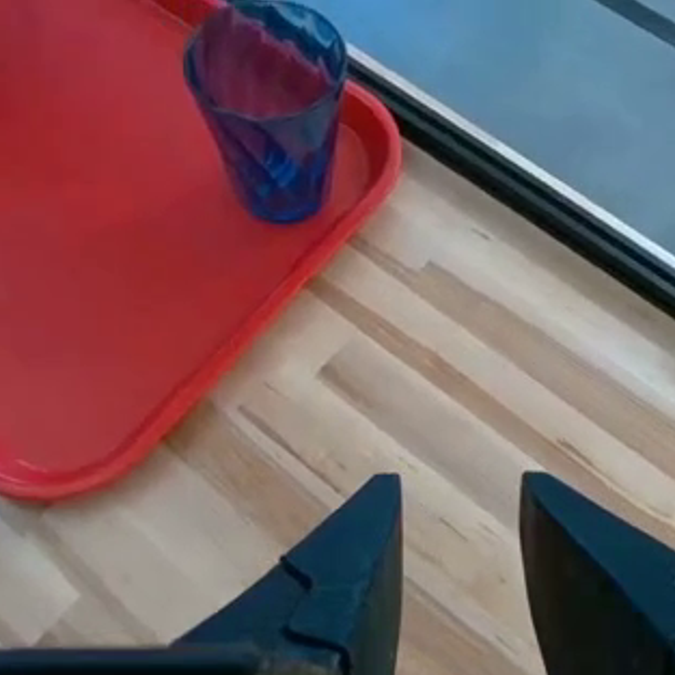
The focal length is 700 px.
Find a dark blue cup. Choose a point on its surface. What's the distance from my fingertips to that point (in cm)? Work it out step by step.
Where the fingertips would meet: pixel (471, 500), depth ≈ 10.9 cm
Dark blue cup: pixel (268, 52), depth ≈ 42.0 cm
Ahead = object depth − fingertip depth = 42.0 − 10.9 = 31.1 cm
Right of the fingertips ≈ -9.2 cm
Down from the fingertips ≈ -21.7 cm
Straight-line distance = √(ahead² + right² + down²) = √(31.1² + (-9.2)² + (-21.7)²) = 39.0 cm
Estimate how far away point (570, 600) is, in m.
0.083
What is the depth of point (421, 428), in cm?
43.2
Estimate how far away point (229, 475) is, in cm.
41.4
